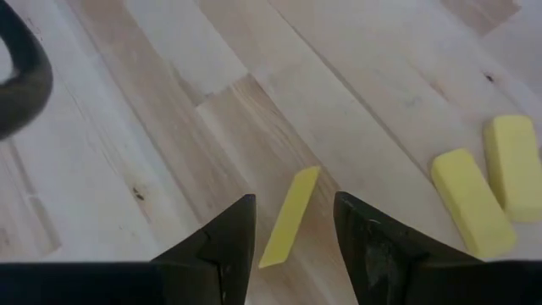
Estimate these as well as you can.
Question: Reading the image from right to left, which do you come to first, the yellow eraser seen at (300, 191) or the pale yellow rectangular eraser-like block seen at (484, 225)?
Answer: The pale yellow rectangular eraser-like block.

Question: Going to the yellow eraser after the pale yellow rectangular eraser-like block seen at (484, 225), would the gripper head right or left?
Answer: Left.

